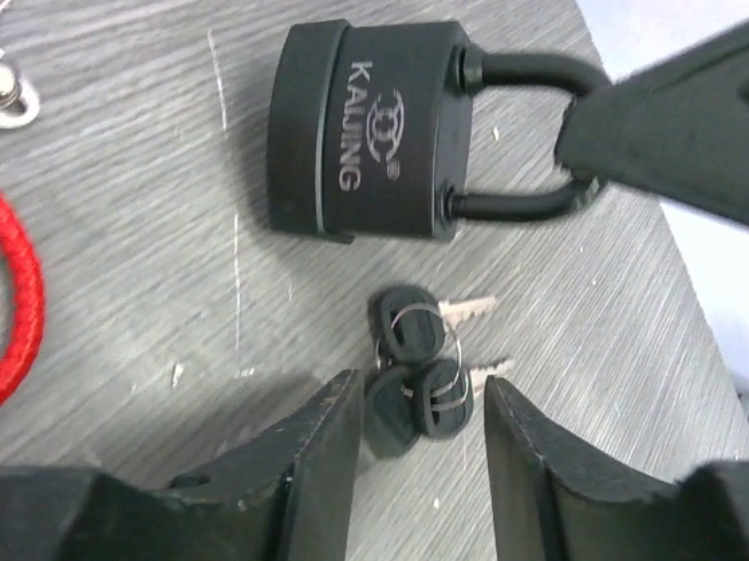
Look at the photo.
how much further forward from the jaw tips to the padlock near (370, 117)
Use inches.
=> 1.4 in
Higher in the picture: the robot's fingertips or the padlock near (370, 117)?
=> the padlock near (370, 117)
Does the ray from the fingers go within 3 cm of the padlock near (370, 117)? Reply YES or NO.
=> NO
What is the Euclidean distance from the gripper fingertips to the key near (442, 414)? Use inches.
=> 1.1 in
